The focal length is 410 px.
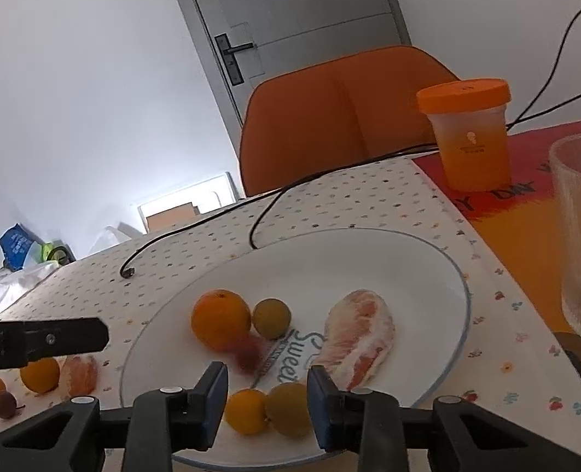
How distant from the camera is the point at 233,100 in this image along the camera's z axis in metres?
1.675

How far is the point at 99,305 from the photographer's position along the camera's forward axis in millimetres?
423

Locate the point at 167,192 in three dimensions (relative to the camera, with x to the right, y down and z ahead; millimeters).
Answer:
(-562, -206, 1823)

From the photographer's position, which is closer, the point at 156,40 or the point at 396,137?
the point at 396,137

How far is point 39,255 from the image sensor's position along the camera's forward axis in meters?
1.774

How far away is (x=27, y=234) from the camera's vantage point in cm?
181.1

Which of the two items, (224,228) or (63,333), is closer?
(63,333)

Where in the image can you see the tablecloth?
(199, 246)

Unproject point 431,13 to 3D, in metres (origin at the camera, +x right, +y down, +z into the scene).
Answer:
(0.516, -0.813, 1.260)

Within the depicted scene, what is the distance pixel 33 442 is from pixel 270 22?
1.763 metres

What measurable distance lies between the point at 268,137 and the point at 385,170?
29.1cm

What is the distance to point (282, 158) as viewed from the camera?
0.744 metres

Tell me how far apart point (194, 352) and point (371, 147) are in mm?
616

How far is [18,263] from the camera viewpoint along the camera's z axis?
1.676m

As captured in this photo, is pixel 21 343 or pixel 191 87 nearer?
pixel 21 343

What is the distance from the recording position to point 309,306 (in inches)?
11.14

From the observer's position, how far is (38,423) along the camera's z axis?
6.8cm

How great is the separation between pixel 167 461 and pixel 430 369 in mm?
134
